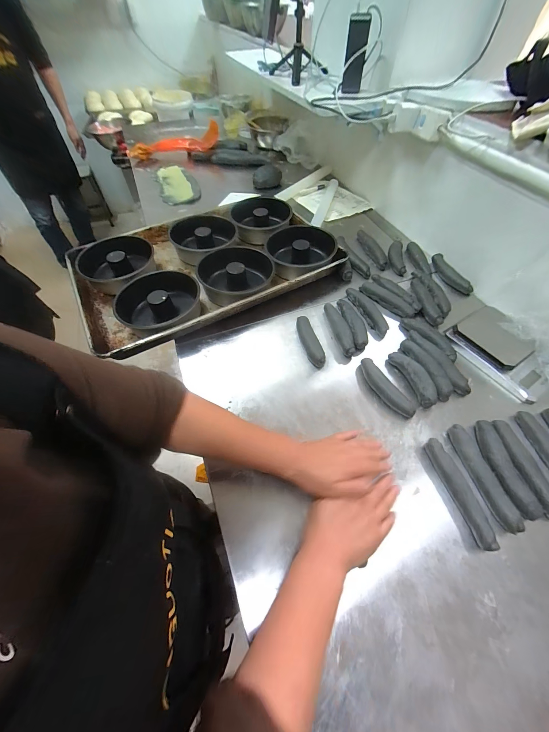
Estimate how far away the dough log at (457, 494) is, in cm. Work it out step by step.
Edge pixels: (429, 439), (494, 551)
Actual size ≈ 18.8 cm
Size in the image = √((494 - 429)² + (551 - 439)²) = 129 px
Focal length ≈ 270 px
Distance from the camera = focal length × actual size / size in the image = 270 × 18.8 / 129 = 39.3 cm
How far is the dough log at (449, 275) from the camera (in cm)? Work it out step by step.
Edge pixels: (431, 257), (470, 294)
Actual size ≈ 13.6 cm
Size in the image = √((470 - 431)² + (294 - 257)²) = 54 px
Distance from the camera = focal length × actual size / size in the image = 270 × 13.6 / 54 = 68.0 cm
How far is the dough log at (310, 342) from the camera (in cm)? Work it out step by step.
Edge pixels: (298, 317), (321, 368)
Actual size ≈ 11.6 cm
Size in the image = √((321 - 298)² + (368 - 317)²) = 56 px
Distance from the camera = focal length × actual size / size in the image = 270 × 11.6 / 56 = 55.9 cm
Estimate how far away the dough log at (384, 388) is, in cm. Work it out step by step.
Edge pixels: (360, 364), (413, 416)
Actual size ≈ 13.5 cm
Size in the image = √((413 - 360)² + (416 - 364)²) = 74 px
Distance from the camera = focal length × actual size / size in the image = 270 × 13.5 / 74 = 49.3 cm
